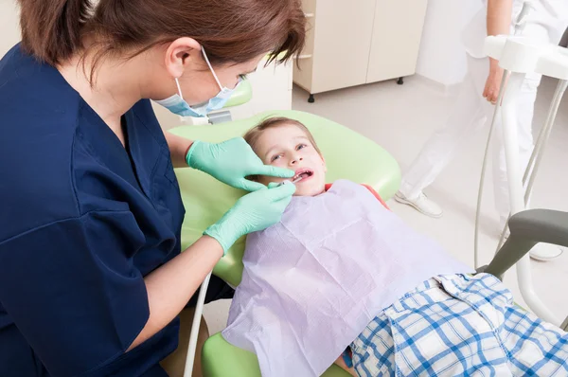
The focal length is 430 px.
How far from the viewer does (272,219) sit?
1021mm

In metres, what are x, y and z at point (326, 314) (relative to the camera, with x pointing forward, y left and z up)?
(0.89, -0.09, -0.26)

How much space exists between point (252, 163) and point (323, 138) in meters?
0.30

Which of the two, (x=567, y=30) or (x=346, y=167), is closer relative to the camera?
(x=346, y=167)

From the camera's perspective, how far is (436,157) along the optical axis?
7.13 ft

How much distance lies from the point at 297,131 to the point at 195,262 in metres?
0.61

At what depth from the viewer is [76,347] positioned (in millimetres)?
625

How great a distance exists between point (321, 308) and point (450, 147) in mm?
1514

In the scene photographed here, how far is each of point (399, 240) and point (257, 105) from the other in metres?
1.11

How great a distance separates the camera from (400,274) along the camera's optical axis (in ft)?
3.02

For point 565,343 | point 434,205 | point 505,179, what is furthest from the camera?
point 434,205

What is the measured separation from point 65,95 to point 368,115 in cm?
274

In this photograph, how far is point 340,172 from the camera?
4.14ft

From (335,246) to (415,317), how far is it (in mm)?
238

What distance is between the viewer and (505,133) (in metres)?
1.06

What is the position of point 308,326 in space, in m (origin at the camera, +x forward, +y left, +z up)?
(0.89, -0.05, -0.29)

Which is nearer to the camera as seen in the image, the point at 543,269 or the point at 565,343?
the point at 565,343

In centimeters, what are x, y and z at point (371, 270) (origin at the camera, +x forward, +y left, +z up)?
(94, -19, -18)

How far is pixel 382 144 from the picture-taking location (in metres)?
2.82

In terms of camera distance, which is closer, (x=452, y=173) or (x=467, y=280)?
(x=467, y=280)

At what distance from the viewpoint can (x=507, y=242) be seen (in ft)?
3.09

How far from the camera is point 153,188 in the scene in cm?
90

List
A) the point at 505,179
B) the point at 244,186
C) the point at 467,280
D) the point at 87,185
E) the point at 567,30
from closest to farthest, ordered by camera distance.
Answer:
the point at 87,185
the point at 467,280
the point at 244,186
the point at 505,179
the point at 567,30
